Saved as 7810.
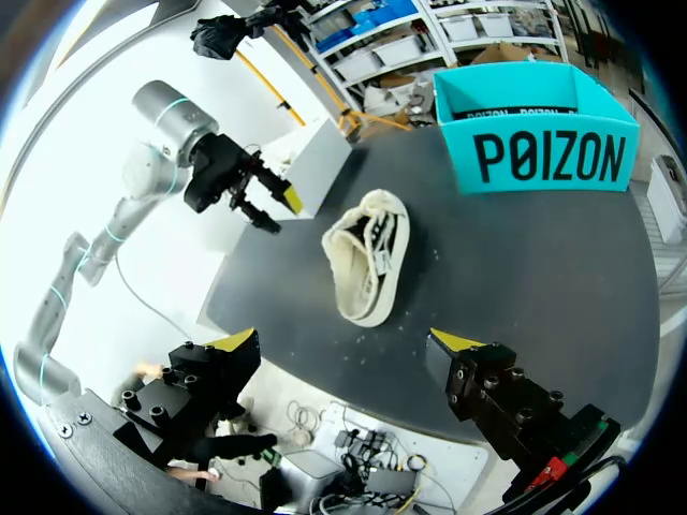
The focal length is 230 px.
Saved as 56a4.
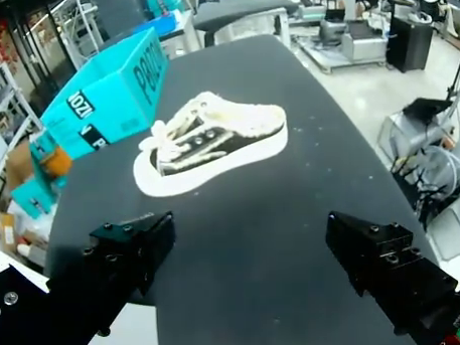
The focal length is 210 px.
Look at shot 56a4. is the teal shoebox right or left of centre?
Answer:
Left.
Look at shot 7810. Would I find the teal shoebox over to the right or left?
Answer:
Right.
